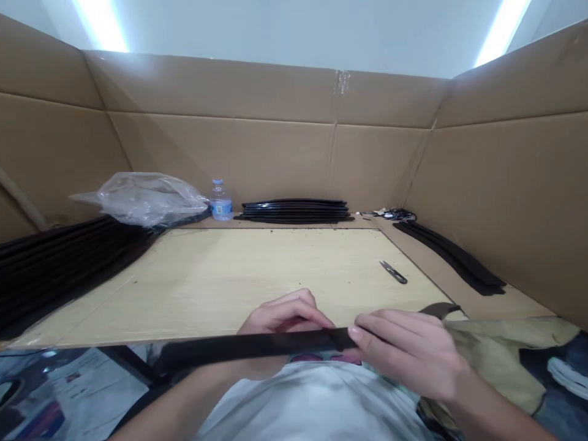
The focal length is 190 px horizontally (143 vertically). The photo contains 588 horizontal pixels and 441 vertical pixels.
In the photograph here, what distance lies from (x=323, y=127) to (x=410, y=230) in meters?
0.573

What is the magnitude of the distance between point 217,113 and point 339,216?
62.5 centimetres

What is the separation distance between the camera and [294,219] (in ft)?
2.479

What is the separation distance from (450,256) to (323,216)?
0.438 meters

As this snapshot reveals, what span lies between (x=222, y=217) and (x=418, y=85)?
868 millimetres

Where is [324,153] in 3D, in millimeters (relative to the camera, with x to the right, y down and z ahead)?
(115, -334, 713)

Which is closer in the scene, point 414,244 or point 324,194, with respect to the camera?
point 414,244

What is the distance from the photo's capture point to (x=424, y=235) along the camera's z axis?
632 mm

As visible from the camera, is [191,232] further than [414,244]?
Yes

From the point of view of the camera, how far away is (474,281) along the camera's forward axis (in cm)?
41.6

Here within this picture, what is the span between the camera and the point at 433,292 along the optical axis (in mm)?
389

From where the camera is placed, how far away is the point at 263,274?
1.493ft

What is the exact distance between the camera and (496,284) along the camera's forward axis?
1.313ft

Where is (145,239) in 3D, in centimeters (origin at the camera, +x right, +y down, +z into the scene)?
(-43.6, 7.5, 60.9)

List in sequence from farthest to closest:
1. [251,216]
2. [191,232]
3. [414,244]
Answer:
[251,216] > [191,232] > [414,244]

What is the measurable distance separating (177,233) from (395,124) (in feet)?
2.936

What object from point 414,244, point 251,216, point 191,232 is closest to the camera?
point 414,244

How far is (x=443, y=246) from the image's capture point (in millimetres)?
557

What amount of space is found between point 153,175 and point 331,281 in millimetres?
614

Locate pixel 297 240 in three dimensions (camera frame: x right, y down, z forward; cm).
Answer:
(1.2, 8.2, 61.8)

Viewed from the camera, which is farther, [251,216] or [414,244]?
[251,216]

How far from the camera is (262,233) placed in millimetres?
666

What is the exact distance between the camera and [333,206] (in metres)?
0.775
